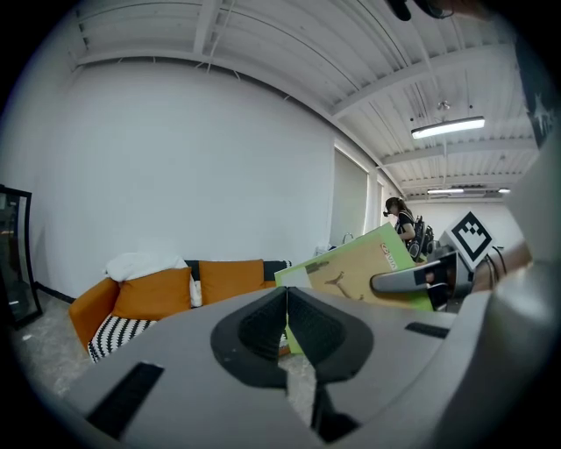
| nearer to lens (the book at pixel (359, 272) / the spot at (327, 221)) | The book at pixel (359, 272). |
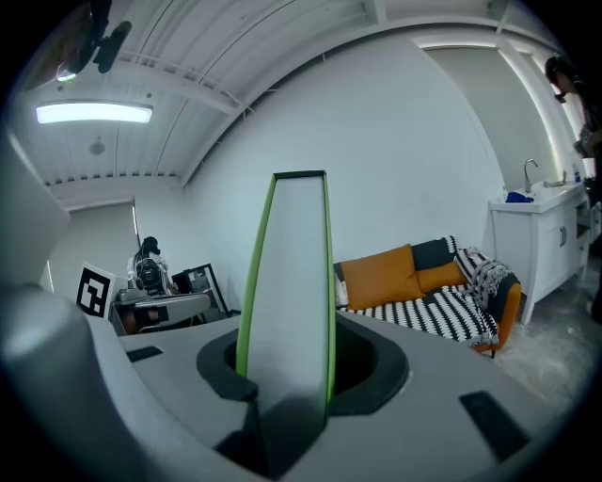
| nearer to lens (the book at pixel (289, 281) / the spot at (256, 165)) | The book at pixel (289, 281). |
